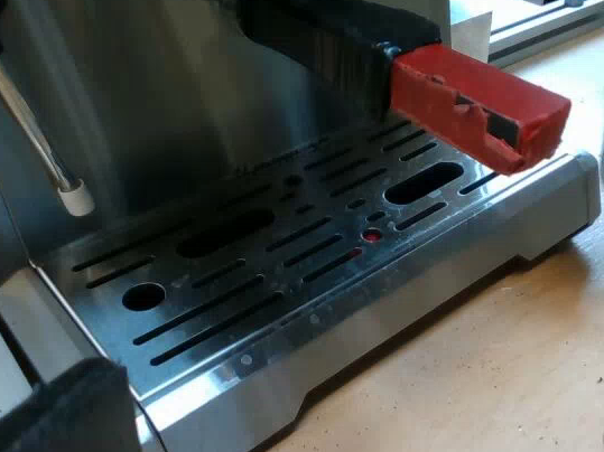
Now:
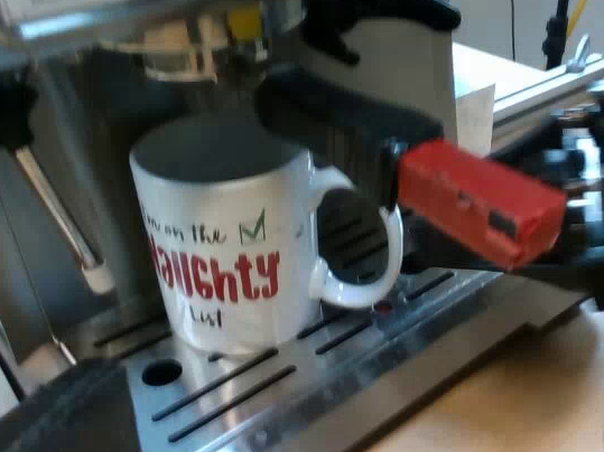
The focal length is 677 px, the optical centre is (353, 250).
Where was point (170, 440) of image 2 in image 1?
[153, 364]
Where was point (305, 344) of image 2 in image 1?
[292, 271]
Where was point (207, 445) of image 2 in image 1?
[191, 369]
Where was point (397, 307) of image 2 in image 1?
[387, 236]
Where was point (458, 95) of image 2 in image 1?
[454, 22]
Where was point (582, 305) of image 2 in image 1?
[574, 239]
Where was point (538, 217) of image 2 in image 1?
[541, 121]
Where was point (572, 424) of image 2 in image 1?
[560, 355]
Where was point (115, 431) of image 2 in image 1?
on the gripper
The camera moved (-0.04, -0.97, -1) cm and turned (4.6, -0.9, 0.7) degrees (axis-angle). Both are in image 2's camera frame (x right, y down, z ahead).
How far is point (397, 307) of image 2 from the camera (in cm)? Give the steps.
Same point in image 1: (387, 236)
Lens distortion: small
Corrected for the turn = (387, 236) rotated by (-4.6, 0.9, -0.7) degrees = (398, 290)
Disparity in y = 290 - 307 = -17 px
Pixels from centre = 290 - 250 = 40 px
Depth = (focal length * move down - pixels from centre * move ahead) / disparity = (677 * (-0.97) - 40 * (-1)) / (-17) = (-656.69 - (-40)) / (-17) = -616.69 / (-17) = 36.3 cm
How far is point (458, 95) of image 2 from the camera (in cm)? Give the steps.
Same point in image 1: (454, 22)
Lens distortion: small
Corrected for the turn = (454, 22) rotated by (-4.6, 0.9, -0.7) degrees = (460, 79)
Disparity in y = 79 - 95 = -16 px
Pixels from centre = 79 - 250 = -171 px
Depth = (focal length * move down - pixels from centre * move ahead) / disparity = (677 * (-0.97) - (-171) * (-1)) / (-16) = (-656.69 - 171) / (-16) = -827.69 / (-16) = 51.7 cm
